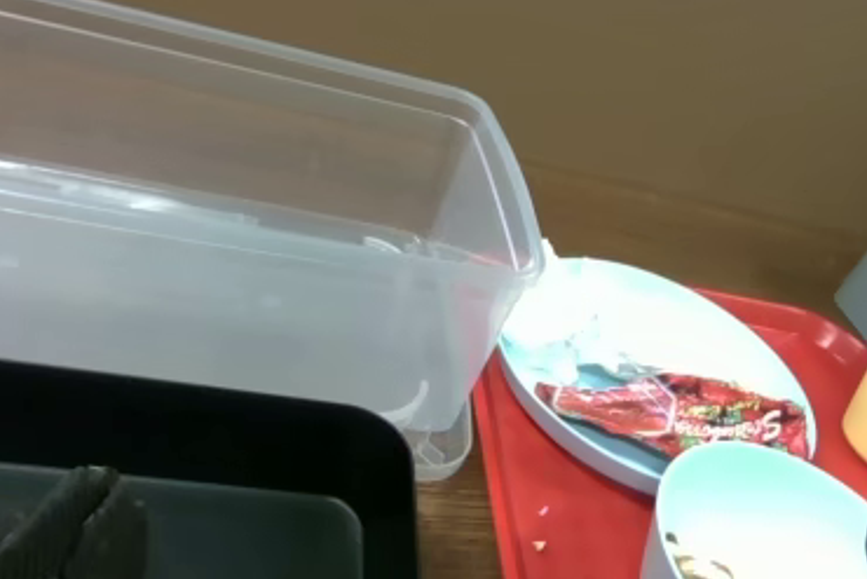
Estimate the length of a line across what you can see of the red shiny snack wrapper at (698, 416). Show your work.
Real size ~ 12.1 cm
Opposite edges: (561, 416), (804, 416)
Size in the image = 804 - 561 = 243 px
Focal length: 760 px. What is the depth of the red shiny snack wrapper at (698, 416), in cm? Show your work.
Depth = focal length * real size / size in the image = 760 * 12.1 / 243 = 37.8 cm
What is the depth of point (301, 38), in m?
0.565
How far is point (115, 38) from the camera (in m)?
0.378
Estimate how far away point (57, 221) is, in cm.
23.7
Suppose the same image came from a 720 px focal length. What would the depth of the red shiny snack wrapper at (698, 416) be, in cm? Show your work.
Depth = focal length * real size / size in the image = 720 * 12.1 / 243 = 35.9 cm
